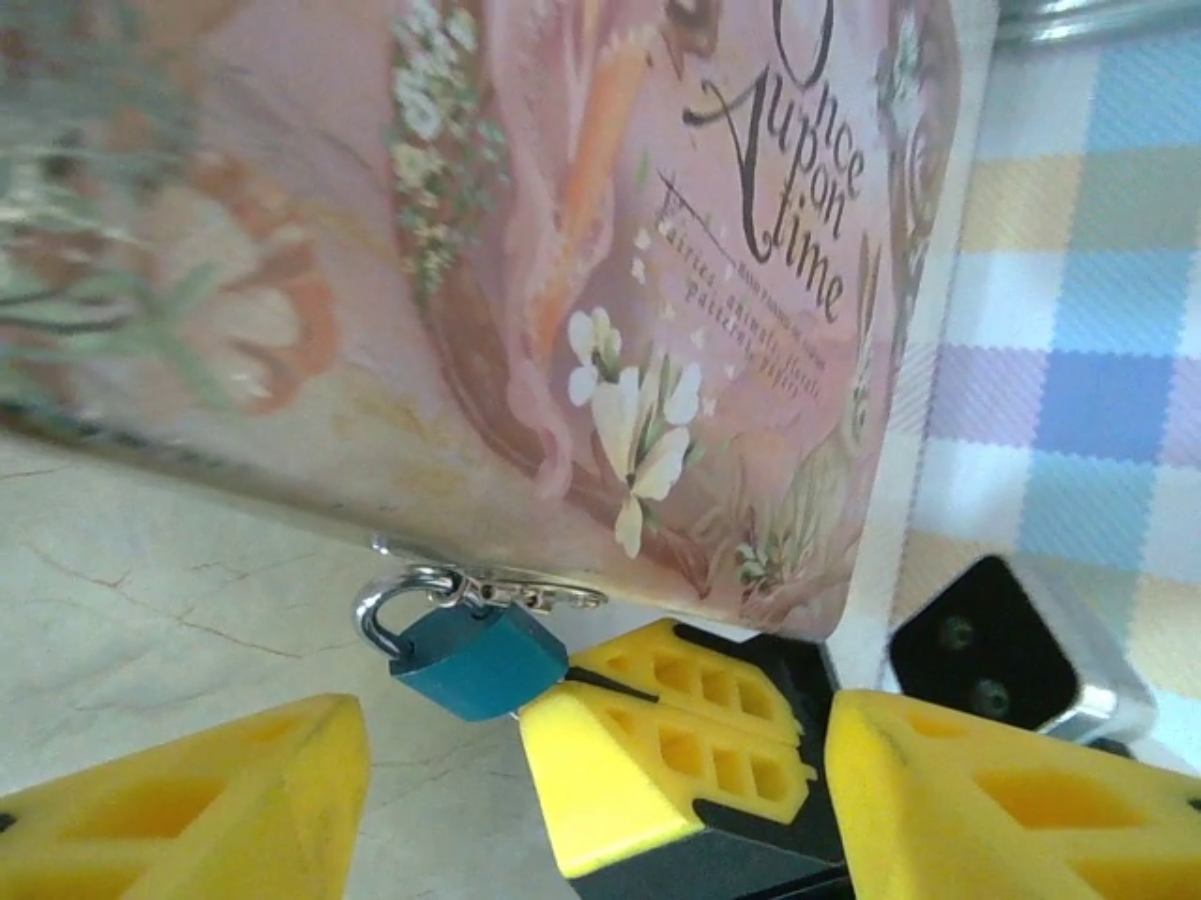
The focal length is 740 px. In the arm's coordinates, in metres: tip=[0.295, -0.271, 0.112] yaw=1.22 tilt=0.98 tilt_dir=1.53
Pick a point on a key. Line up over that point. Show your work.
Key: pixel (614, 687)
Going straight down, the gripper lands at: (210, 579)
Offset right in the picture ≈ 0.047 m
Offset up in the picture ≈ -0.024 m
Picture right, in the arm's axes = (cos(yaw), sin(yaw)) = (cos(1.22), sin(1.22)) = (0.344, 0.939)
Picture up, in the arm's axes = (-sin(yaw), cos(yaw)) = (-0.939, 0.344)
Move = offset right · picture right + offset up · picture up = 0.047 · (0.344, 0.939) + (-0.024) · (-0.939, 0.344) = (0.039, 0.036) m
New position = tip + move = (0.295, -0.271) + (0.039, 0.036) = (0.334, -0.235) m
Length of the move = √(0.039² + 0.036²) = 0.053 m
Lined up already (within 0.02 m)? 0.053 ≥ 0.02, so no
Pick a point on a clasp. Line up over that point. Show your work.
Clasp: pixel (537, 597)
Going straight down, the gripper lands at: (210, 579)
Offset right in the picture ≈ 0.006 m
Offset up in the picture ≈ 0.013 m (measured parallel to the ground, though from here the point appears below the landing spot)
Picture right, in the arm's axes = (cos(yaw), sin(yaw)) = (cos(1.22), sin(1.22)) = (0.344, 0.939)
Picture up, in the arm's axes = (-sin(yaw), cos(yaw)) = (-0.939, 0.344)
Move = offset right · picture right + offset up · picture up = 0.006 · (0.344, 0.939) + 0.013 · (-0.939, 0.344) = (-0.010, 0.010) m
New position = tip + move = (0.295, -0.271) + (-0.010, 0.010) = (0.285, -0.261) m
Length of the move = √((-0.010)² + 0.010²) = 0.014 m
Lined up already (within 0.02 m)? 0.014 < 0.02, so yes
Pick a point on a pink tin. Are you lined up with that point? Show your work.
Pink tin: pixel (620, 242)
Going straight down, the gripper lands at: (210, 579)
Offset right in the picture ≈ 0.015 m
Offset up in the picture ≈ 0.061 m
Picture right, in the arm's axes = (cos(yaw), sin(yaw)) = (cos(1.22), sin(1.22)) = (0.344, 0.939)
Picture up, in the arm's axes = (-sin(yaw), cos(yaw)) = (-0.939, 0.344)
Move = offset right · picture right + offset up · picture up = 0.015 · (0.344, 0.939) + 0.061 · (-0.939, 0.344) = (-0.052, 0.035) m
New position = tip + move = (0.295, -0.271) + (-0.052, 0.035) = (0.243, -0.236) m
Length of the move = √((-0.052)² + 0.035²) = 0.063 m
Lined up (within 0.02 m)? 0.063 ≥ 0.02, so no
